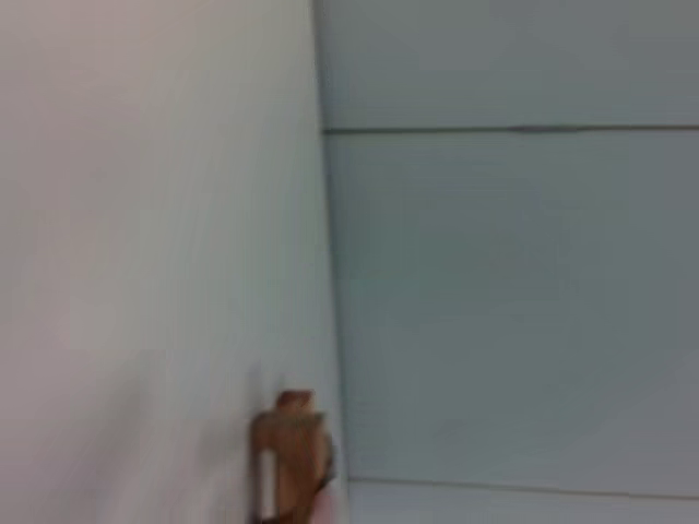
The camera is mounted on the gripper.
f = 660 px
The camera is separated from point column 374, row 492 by 71 cm.
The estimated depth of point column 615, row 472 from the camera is 67 cm.
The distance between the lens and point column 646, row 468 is 66 cm.
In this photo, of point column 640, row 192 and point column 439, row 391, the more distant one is point column 439, row 391.
